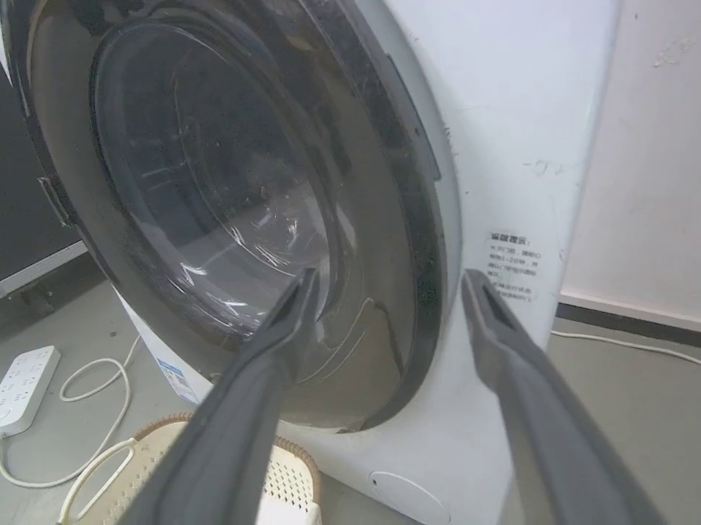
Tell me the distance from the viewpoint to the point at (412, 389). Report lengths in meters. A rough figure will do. 0.24 m
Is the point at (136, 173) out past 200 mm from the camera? yes
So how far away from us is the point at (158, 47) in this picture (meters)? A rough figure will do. 0.29 m
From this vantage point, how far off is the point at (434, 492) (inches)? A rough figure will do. 16 in
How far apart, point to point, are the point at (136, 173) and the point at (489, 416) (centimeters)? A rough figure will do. 44 cm
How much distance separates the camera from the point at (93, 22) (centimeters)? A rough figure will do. 28 cm
